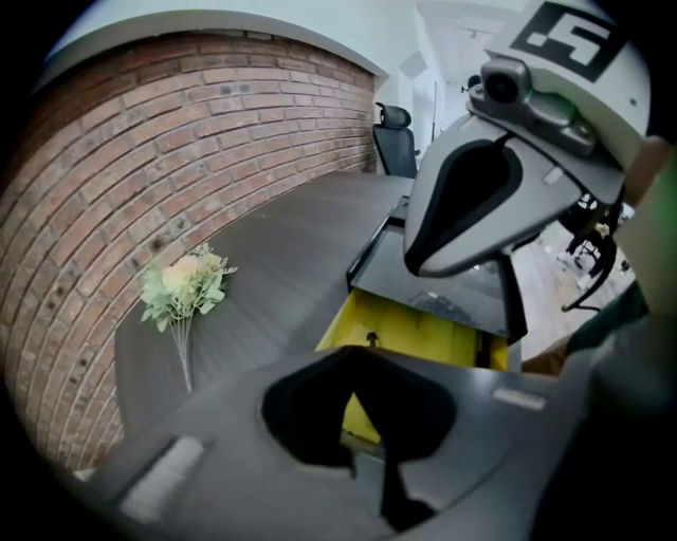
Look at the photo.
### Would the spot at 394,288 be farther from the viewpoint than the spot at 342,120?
No

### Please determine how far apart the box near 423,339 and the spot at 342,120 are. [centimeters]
The distance is about 106.8 centimetres.

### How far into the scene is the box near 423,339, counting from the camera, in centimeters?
17.9 centimetres, roughly.

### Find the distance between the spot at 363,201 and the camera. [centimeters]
About 49.3 centimetres from the camera.

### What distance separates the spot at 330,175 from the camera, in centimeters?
Roughly 75.1 centimetres from the viewpoint.

